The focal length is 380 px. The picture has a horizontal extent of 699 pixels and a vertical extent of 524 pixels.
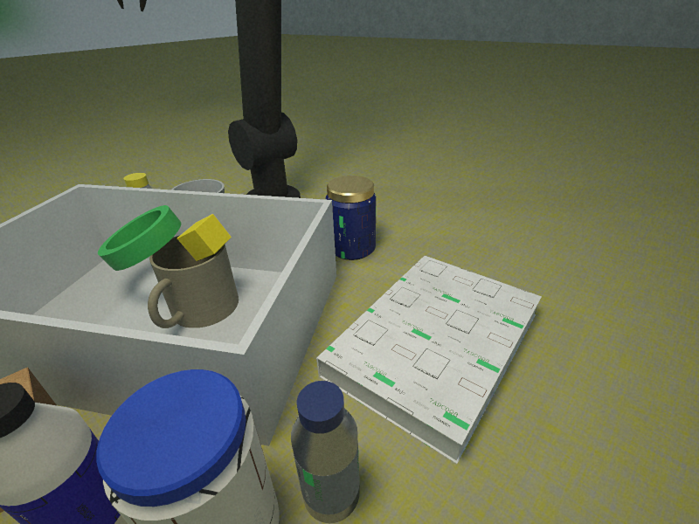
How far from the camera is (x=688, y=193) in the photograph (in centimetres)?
73.7

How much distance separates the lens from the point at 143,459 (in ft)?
0.637

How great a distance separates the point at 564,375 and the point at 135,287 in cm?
55.0

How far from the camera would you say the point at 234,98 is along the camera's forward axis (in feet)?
5.324

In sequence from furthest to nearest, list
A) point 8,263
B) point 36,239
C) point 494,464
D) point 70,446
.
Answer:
point 36,239 > point 8,263 > point 494,464 > point 70,446

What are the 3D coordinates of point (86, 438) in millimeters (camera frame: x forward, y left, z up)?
(255, 176, -118)

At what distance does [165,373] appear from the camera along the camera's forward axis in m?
0.311

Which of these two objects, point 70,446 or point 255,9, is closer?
point 70,446

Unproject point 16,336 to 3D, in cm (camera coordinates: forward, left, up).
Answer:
(32.7, 28.6, -6.4)

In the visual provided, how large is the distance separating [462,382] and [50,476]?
0.314 meters

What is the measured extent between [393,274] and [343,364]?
203mm

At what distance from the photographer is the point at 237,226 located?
52.9 centimetres

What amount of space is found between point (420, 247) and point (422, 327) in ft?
0.700

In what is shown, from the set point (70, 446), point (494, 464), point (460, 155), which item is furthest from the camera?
point (460, 155)

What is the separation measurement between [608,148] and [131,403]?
113.9cm

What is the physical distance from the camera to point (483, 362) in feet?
1.232

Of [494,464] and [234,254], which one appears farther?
[234,254]

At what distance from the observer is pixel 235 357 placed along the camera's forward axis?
0.917 ft

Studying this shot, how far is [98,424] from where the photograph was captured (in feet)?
1.201

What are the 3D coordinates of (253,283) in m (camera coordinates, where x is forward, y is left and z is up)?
(0.539, 0.135, -0.030)

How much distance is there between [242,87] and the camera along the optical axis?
578 millimetres

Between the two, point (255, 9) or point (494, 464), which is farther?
point (255, 9)

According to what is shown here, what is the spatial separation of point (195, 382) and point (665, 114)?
1.550 metres
